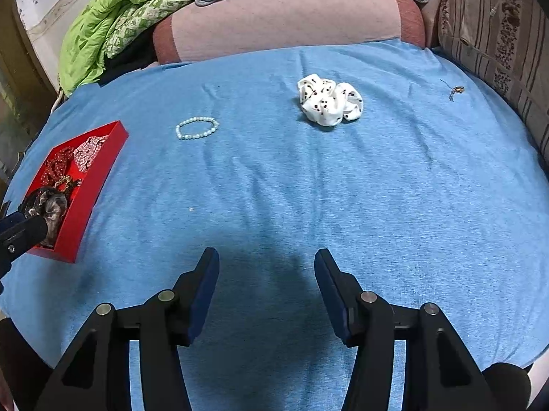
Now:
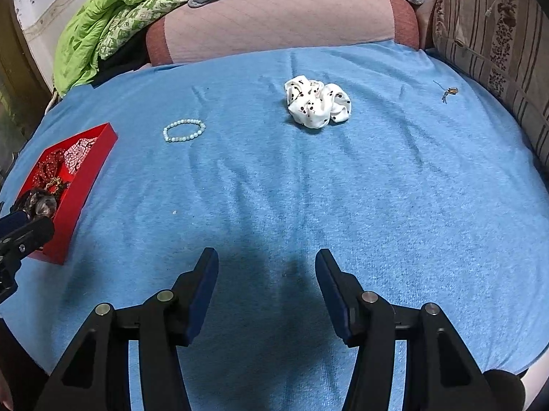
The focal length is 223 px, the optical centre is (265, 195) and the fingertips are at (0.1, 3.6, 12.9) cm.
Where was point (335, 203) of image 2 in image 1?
[350, 199]
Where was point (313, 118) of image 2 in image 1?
[327, 116]
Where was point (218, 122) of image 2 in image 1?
[230, 120]
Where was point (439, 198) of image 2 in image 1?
[448, 194]
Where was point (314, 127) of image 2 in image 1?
[328, 124]
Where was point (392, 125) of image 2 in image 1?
[402, 124]
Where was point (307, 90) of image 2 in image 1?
[320, 88]
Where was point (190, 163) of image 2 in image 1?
[205, 160]
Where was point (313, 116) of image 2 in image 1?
[326, 115]
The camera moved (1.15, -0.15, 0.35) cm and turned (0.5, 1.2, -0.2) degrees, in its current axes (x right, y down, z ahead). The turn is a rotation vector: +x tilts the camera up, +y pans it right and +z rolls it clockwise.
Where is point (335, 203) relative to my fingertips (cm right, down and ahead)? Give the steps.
In image 1: (350, 199)
Lens distortion: too large to triangulate
Depth by eye ≈ 18.9 cm
Right of the camera ≈ 6.1 cm
Down from the camera ≈ 0.7 cm
From the fingertips = (right, down, depth) - fingertips = (6.1, 0.7, 18.9) - (0.1, 3.6, 12.9) = (6.0, -2.9, 6.0) cm
Between the fingers? no
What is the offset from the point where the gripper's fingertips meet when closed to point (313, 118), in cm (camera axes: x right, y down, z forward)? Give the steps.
In image 1: (327, 116)
Lens distortion: small
With the camera's turn undone = (327, 116) rotated by (-0.5, -1.2, 0.2) degrees = (322, 119)
Shift in x = 322 - 313 = 9 px, too small to triangulate
Depth by eye ≈ 22.8 cm
Right of the camera ≈ 5.1 cm
Down from the camera ≈ -8.3 cm
From the fingertips = (right, down, depth) - fingertips = (5.1, -8.3, 22.8) - (0.1, 3.6, 12.9) = (5.0, -11.9, 9.9) cm
Between the fingers? no
